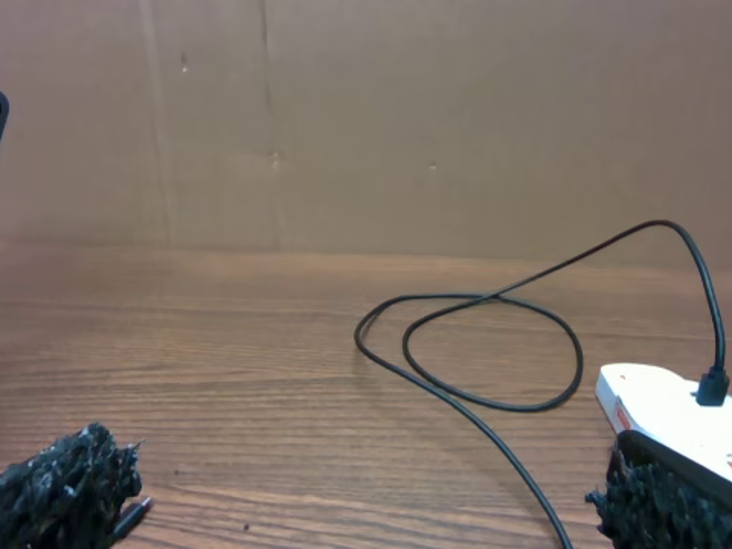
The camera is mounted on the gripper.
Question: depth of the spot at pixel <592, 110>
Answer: 537 millimeters

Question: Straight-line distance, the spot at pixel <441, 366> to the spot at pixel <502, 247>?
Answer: 249 millimeters

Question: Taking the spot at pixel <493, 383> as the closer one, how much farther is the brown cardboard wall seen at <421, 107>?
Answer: 153 millimeters

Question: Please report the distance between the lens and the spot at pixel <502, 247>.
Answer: 618 millimeters

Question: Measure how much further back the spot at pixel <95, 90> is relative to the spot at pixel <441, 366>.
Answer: 162 millimeters

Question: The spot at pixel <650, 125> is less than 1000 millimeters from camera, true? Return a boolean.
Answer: True

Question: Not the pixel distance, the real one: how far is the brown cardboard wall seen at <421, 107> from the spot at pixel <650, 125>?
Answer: 253 millimeters

